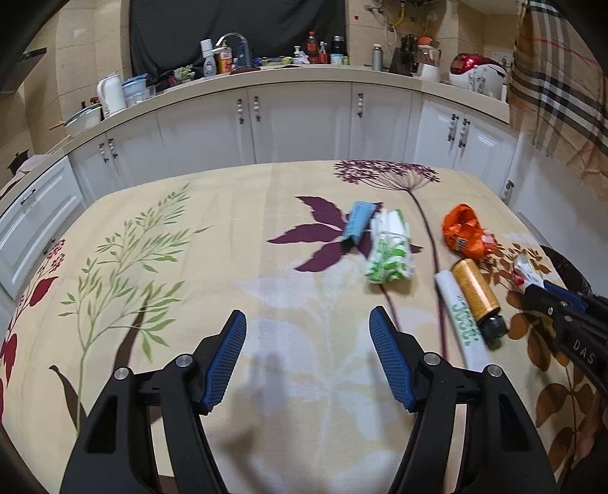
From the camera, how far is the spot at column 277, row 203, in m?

Approximately 0.261 m.

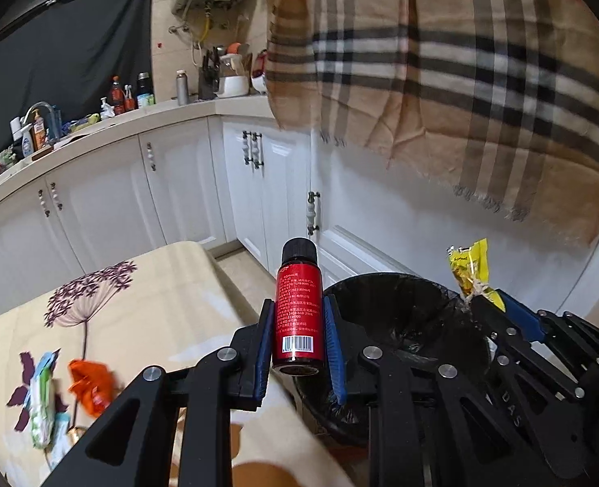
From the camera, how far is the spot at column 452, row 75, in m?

Approximately 0.204 m.

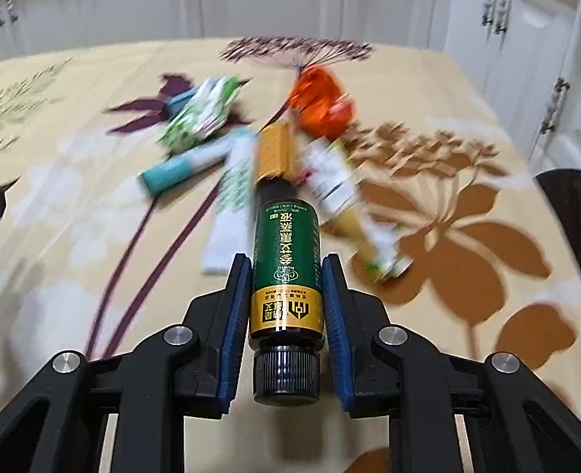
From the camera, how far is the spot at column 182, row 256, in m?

Approximately 0.185 m.

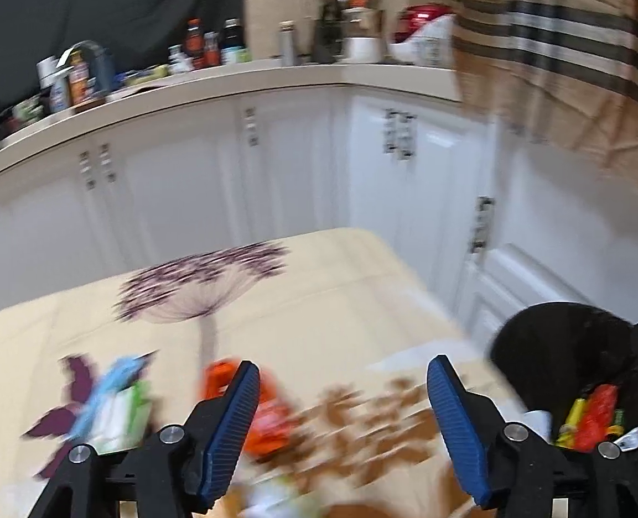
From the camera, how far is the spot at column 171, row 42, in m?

Approximately 1.180 m.

